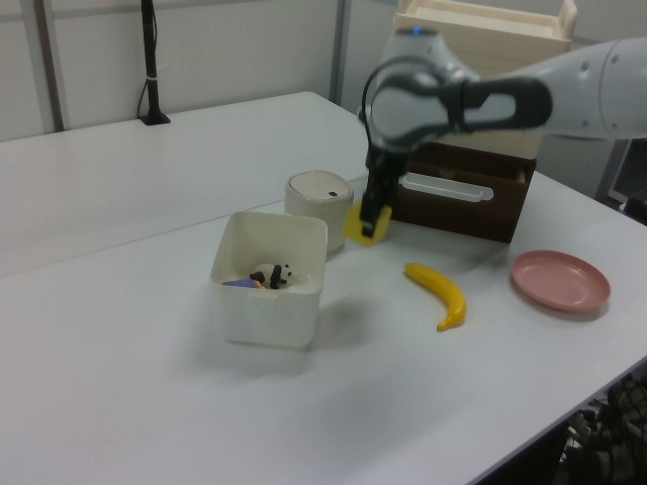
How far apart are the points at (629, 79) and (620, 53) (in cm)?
3.7
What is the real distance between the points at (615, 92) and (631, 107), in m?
0.023
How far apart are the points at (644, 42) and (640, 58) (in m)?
0.025
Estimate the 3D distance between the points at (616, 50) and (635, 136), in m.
0.096
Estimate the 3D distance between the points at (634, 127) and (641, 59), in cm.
7.1
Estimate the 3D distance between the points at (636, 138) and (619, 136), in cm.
1.8
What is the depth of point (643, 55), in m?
0.636
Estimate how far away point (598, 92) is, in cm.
66.5
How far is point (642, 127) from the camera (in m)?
0.654
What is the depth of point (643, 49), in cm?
64.1
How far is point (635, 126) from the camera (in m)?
0.658
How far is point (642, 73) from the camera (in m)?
0.631
